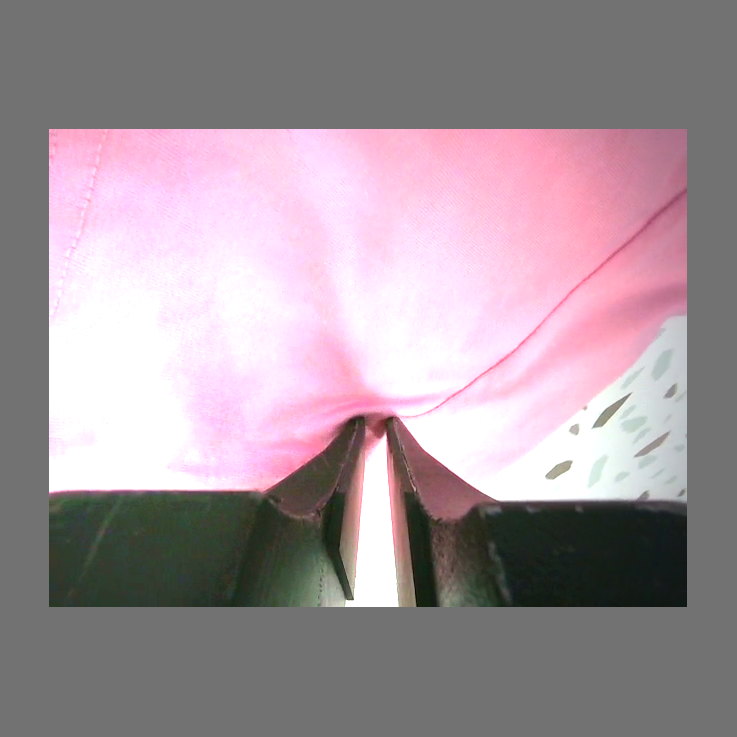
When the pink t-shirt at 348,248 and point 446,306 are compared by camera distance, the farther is point 446,306.
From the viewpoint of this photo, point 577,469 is 24 cm away.
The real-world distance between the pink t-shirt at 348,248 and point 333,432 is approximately 7 cm.
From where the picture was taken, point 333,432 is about 15 cm away.
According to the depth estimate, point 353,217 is 11 cm from the camera.
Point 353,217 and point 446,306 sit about 5 cm from each other.
